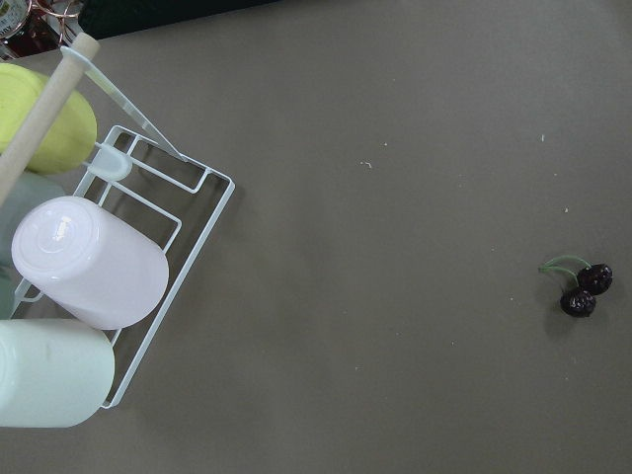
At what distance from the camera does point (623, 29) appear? 44.9 centimeters
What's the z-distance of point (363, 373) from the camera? 39.6 centimeters
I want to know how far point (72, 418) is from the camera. 30.5 centimeters
